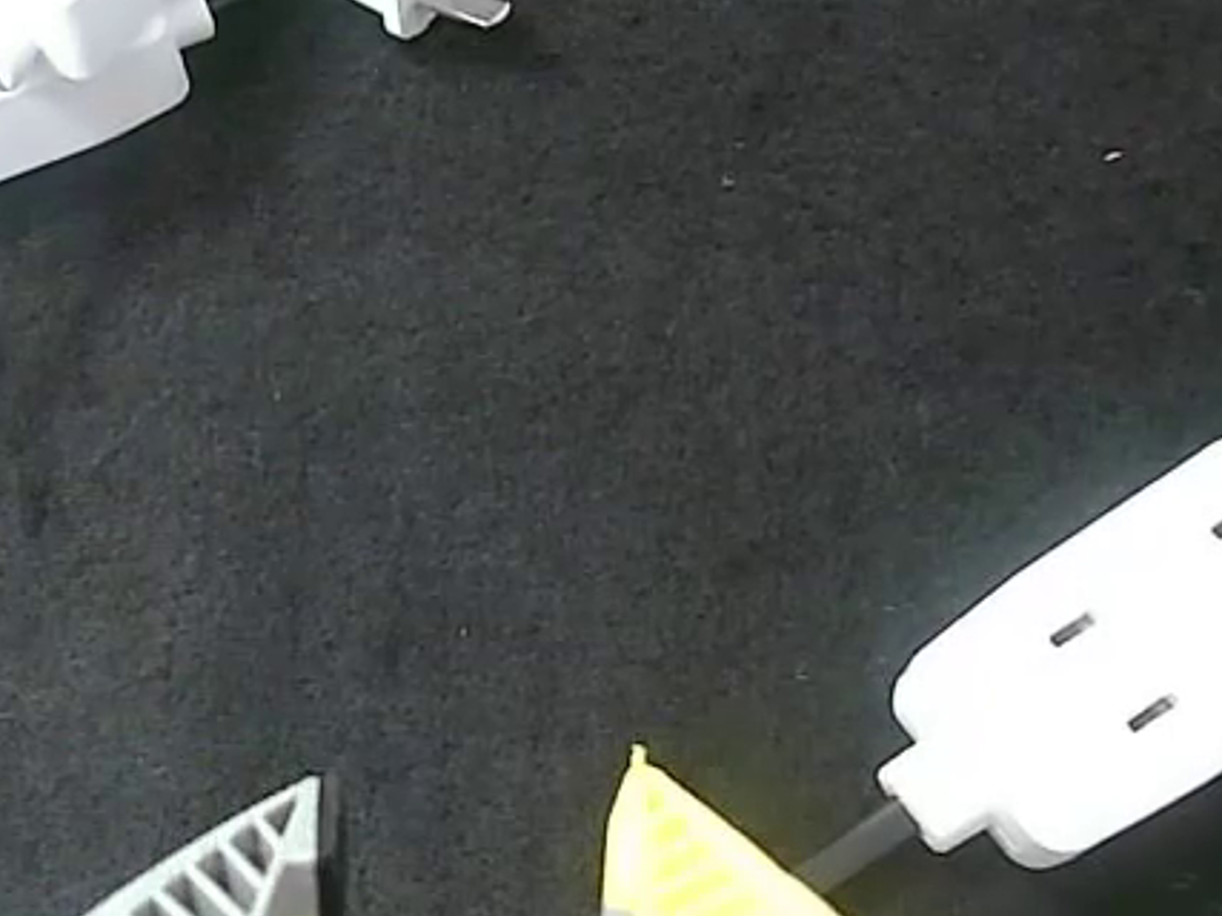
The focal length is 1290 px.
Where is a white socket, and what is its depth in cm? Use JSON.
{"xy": [1140, 676], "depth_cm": 13.1}
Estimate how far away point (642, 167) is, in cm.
17.6
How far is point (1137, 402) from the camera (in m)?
0.153
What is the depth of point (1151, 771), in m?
0.128
